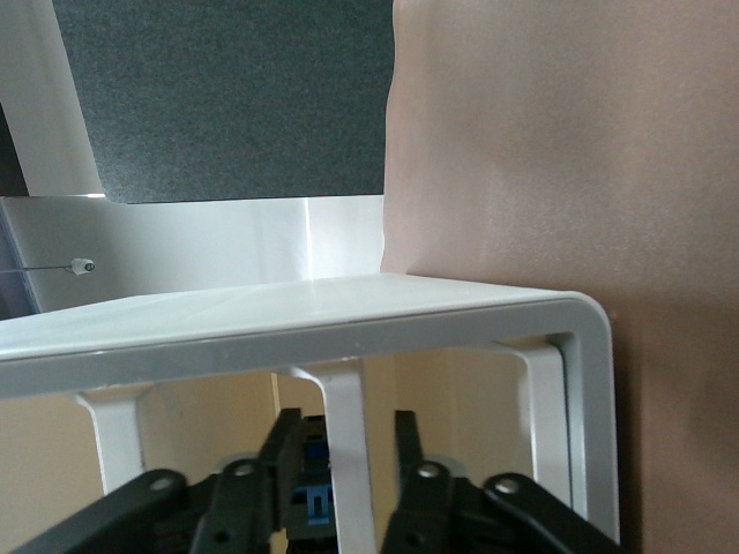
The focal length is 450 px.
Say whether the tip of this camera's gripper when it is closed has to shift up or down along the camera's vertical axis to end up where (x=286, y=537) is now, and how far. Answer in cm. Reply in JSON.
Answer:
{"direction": "down", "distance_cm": 4.1}

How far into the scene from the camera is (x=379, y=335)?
130 mm

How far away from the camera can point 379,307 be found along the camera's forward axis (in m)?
0.146

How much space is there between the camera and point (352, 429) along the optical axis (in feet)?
0.436

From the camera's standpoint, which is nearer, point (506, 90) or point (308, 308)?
point (308, 308)

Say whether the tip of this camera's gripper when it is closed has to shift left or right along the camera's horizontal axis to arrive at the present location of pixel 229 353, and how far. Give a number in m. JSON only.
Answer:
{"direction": "left", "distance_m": 0.030}

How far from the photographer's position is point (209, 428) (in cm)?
19.9

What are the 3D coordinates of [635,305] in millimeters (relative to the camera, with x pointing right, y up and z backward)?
(85, -8, -143)

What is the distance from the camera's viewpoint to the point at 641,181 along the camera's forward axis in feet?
0.449

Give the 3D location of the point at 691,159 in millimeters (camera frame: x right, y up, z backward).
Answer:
(85, 33, -118)

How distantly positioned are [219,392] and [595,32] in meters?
0.219

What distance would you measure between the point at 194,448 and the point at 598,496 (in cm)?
14.8

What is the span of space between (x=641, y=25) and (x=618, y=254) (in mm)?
70

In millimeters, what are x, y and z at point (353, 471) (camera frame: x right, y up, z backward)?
(-6, -57, -134)

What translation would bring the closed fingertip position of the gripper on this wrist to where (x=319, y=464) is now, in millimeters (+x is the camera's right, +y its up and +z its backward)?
(-11, -11, -14)

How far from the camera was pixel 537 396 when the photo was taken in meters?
0.148

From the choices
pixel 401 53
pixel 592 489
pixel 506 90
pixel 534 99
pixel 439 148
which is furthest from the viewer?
pixel 401 53

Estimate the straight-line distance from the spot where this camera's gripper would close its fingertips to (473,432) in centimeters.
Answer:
7.7

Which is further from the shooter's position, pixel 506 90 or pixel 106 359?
pixel 506 90

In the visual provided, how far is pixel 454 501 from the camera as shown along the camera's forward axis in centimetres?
11.0

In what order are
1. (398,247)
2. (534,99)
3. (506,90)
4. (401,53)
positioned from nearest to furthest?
(534,99) < (506,90) < (401,53) < (398,247)

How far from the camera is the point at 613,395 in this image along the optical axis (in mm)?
144

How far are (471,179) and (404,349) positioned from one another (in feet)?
0.572

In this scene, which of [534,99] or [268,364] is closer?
[268,364]

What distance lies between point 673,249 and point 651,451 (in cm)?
6.4

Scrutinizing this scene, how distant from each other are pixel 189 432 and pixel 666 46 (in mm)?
201

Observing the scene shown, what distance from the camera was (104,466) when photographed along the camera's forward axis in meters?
0.130
